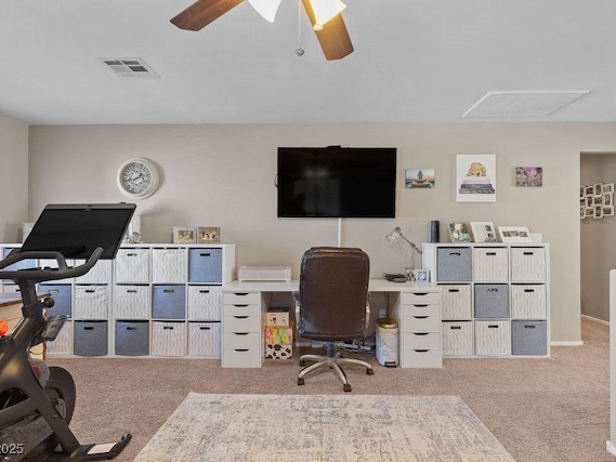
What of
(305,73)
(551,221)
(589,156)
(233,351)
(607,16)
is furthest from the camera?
(589,156)

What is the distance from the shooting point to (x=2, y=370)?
1.56m

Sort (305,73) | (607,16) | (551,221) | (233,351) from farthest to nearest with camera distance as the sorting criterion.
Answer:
(551,221) > (233,351) > (305,73) > (607,16)

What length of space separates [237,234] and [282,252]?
53cm

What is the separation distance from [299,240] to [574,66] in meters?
2.79

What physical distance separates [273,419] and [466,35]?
2.46 meters

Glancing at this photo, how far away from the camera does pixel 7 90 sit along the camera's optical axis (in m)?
3.25

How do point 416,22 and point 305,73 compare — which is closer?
point 416,22

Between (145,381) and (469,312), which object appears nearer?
(145,381)

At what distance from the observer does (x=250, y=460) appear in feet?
4.91

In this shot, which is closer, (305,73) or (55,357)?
(305,73)

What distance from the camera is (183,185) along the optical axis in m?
4.21

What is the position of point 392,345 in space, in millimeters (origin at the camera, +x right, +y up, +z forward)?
(763, -1038, 3450)

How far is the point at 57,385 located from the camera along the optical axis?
192 centimetres

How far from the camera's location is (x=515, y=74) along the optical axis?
288 centimetres

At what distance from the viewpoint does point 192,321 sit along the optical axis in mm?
3736

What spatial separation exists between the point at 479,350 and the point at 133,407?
3.05 metres

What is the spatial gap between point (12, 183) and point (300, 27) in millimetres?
3627

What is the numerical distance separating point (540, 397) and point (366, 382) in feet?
4.19

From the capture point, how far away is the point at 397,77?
296cm

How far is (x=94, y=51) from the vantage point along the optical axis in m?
2.57

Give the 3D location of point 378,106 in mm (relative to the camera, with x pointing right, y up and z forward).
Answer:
(667, 1182, 3620)

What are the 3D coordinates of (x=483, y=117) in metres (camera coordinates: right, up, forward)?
(1.80, 1.17, 3.91)
